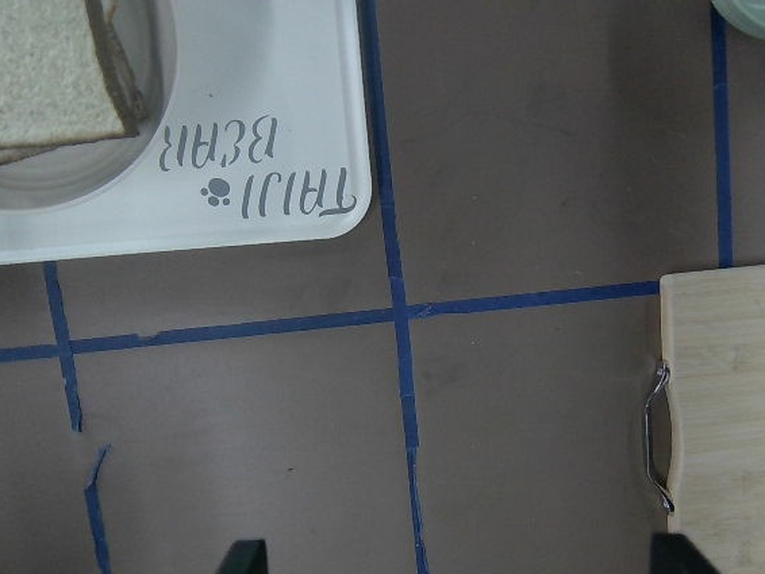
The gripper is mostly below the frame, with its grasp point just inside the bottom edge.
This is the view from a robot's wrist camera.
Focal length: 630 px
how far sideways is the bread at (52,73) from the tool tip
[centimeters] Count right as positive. -19.0
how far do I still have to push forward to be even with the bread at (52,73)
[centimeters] 17.0
